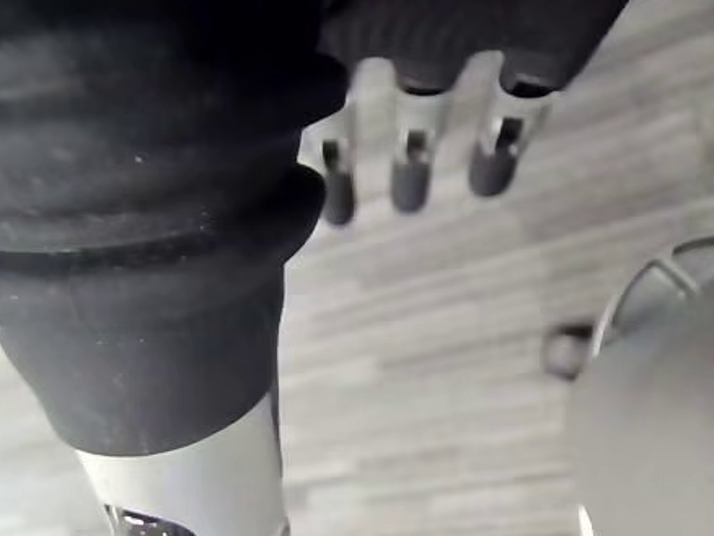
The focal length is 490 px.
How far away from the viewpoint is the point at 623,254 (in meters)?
0.53

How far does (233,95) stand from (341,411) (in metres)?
0.62

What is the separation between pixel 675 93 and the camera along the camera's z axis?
1.711 feet

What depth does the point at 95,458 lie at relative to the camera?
72 mm

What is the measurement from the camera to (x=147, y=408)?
0.219ft

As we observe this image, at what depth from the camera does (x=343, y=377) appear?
2.084 feet

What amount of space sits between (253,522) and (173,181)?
0.06 m

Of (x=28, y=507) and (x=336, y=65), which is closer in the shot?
(x=336, y=65)

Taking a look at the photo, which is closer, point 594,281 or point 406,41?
point 406,41

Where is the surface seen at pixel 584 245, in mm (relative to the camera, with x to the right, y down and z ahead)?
(255, -26, 542)

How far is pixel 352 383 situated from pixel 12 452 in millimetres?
643

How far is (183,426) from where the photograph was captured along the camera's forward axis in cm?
7.0

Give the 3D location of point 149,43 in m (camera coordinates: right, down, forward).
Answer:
(-0.019, -0.021, 0.045)

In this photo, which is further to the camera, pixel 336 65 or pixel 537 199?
pixel 537 199

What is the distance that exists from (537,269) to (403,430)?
9.95 inches

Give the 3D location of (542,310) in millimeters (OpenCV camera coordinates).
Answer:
(211, 48, 554)

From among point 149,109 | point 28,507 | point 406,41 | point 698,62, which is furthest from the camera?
point 28,507

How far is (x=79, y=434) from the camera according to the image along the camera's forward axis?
0.07 meters

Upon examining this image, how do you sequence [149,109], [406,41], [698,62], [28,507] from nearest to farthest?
[149,109] → [406,41] → [698,62] → [28,507]

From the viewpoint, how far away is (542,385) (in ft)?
1.80

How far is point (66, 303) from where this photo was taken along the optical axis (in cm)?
5.6

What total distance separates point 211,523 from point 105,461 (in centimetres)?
2.0

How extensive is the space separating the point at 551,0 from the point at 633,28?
585mm
